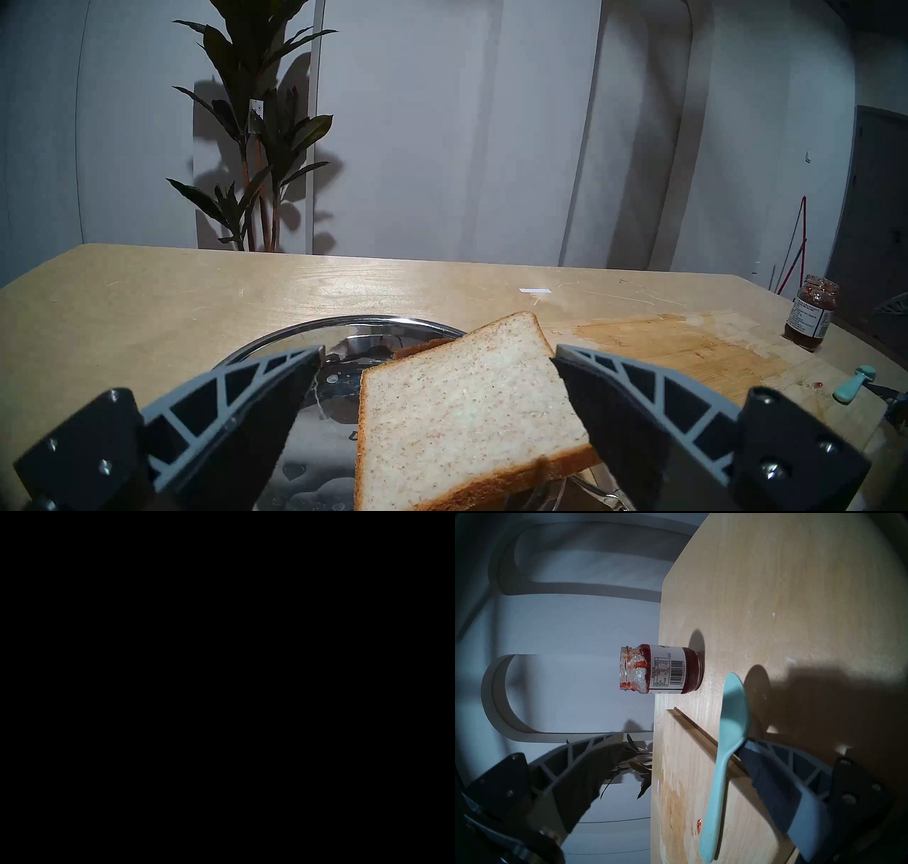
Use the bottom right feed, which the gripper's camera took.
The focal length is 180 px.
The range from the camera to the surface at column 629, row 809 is 2.04 m.
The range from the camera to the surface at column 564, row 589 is 1.38 m.
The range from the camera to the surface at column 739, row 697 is 0.11 m.
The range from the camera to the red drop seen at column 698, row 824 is 0.16 m.
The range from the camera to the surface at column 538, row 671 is 1.46 m.
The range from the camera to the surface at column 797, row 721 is 0.09 m.
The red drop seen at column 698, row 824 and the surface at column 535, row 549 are 2.24 m apart.
